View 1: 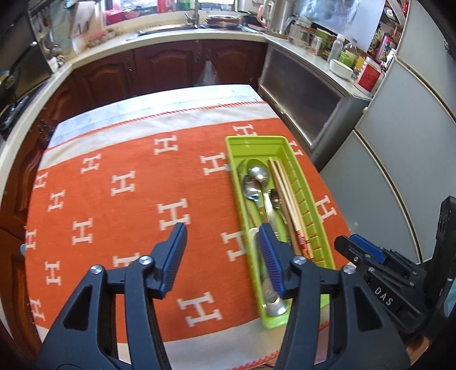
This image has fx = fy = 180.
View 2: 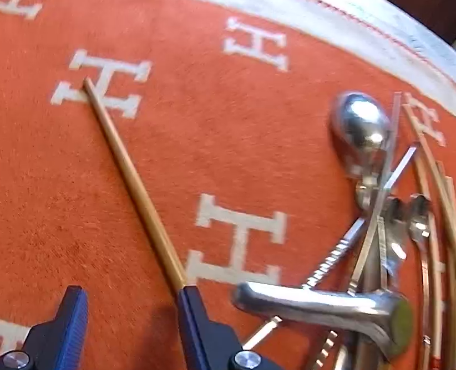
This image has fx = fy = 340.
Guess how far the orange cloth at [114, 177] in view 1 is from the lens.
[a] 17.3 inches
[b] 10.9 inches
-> [b]
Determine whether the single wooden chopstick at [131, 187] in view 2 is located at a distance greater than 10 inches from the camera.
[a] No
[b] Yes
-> [a]
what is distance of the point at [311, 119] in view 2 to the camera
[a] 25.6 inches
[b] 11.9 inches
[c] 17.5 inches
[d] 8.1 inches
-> [d]
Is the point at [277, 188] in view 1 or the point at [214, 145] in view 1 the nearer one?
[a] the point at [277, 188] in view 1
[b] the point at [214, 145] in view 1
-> [a]
